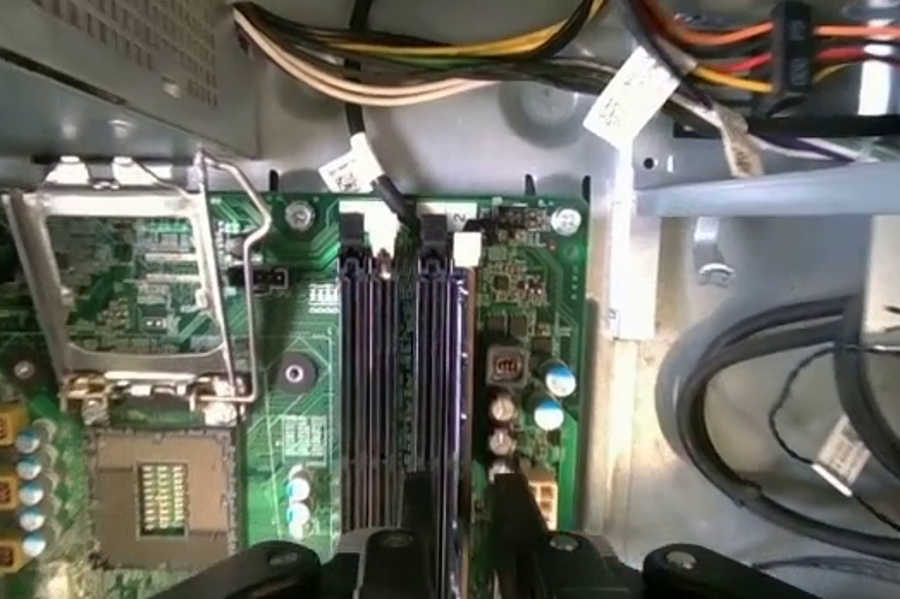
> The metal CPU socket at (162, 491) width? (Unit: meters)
About 0.039 m
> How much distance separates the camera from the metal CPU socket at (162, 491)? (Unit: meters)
About 0.192 m
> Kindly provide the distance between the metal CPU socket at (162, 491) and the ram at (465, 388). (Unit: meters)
About 0.091 m
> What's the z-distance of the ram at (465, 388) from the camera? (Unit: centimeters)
About 18.0 cm
